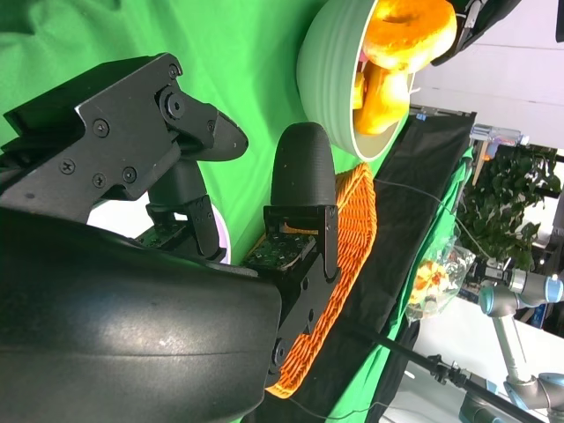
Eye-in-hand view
1. Estimate the distance that separates the spot at (481, 198) and the spot at (37, 59). Report lengths in mm. No need to be exact.
4665 mm
2. Range to the spot at (380, 325), in mm? No need to be exact.
915 mm
3. camera to the spot at (417, 257) distance pls
Report lengths in mm. No need to be exact.
1004 mm
4. Please tell me the depth of the spot at (37, 59) as seen from the camera. Report lengths in mm. No need to be exact.
182 mm
5. distance from camera to the spot at (46, 26), in mm? No need to be exact.
182 mm
6. Which lies at a shorter distance from the camera: the spot at (481, 198) or the spot at (475, 407)?
The spot at (475, 407)
